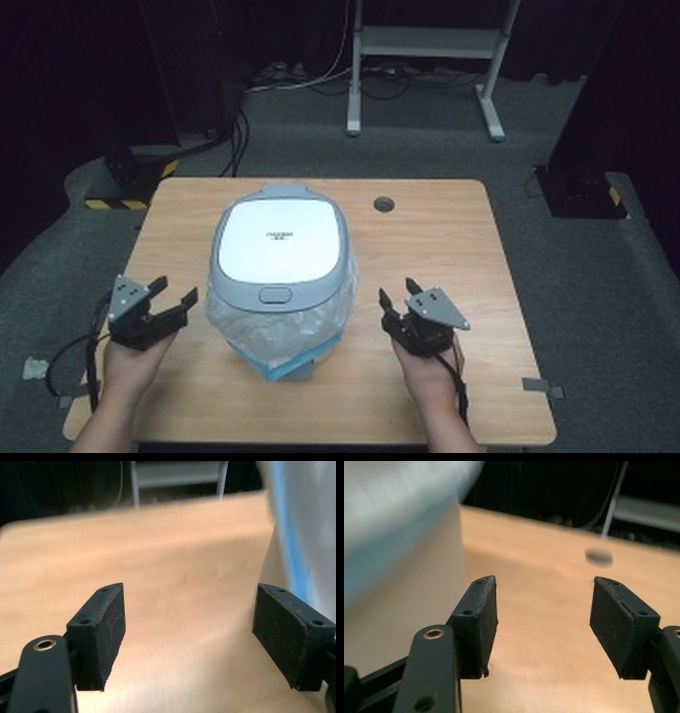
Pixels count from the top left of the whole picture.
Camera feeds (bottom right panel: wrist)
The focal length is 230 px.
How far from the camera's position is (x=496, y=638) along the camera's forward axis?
0.258 meters

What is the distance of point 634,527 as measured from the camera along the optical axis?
71.68 inches

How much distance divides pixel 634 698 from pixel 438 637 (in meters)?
0.209

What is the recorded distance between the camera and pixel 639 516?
157.0 cm

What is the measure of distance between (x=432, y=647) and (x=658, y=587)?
36.7 centimetres

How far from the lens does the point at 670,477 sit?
140.9 cm

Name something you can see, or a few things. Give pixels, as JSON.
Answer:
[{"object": "bin", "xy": [371, 528]}]

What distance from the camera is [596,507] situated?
1.843 meters

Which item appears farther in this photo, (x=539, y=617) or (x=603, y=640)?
(x=539, y=617)

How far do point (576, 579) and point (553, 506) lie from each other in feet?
6.203

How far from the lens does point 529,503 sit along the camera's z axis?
5.864 ft

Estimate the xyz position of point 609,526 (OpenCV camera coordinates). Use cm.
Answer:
(74.4, -46.2, 169.7)

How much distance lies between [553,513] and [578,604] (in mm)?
1958

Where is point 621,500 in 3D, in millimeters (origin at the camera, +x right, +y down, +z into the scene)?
(785, -620, 1577)

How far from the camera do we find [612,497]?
5.172 ft

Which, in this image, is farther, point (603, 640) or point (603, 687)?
point (603, 687)

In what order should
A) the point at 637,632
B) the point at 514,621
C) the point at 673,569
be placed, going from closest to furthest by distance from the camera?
the point at 637,632
the point at 514,621
the point at 673,569

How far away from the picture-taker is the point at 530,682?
8.51 inches
